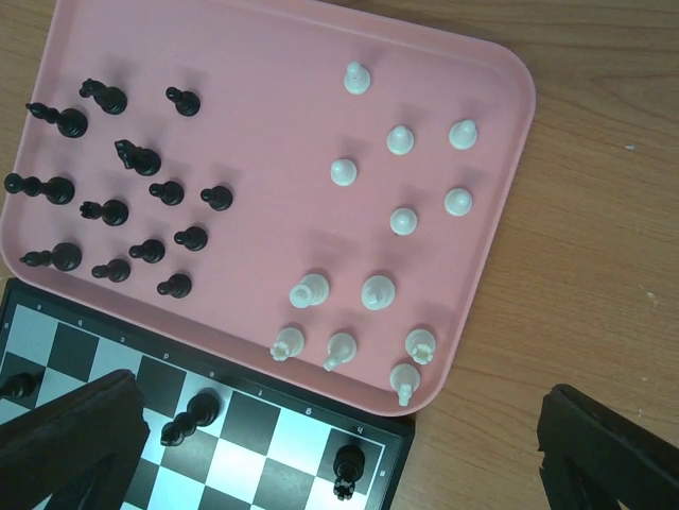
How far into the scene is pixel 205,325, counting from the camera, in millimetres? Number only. 266
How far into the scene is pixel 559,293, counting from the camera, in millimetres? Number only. 239
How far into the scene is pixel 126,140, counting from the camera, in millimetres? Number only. 245
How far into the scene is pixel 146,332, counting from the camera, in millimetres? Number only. 260
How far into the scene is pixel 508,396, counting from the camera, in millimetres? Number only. 244
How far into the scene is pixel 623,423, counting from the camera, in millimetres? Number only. 70
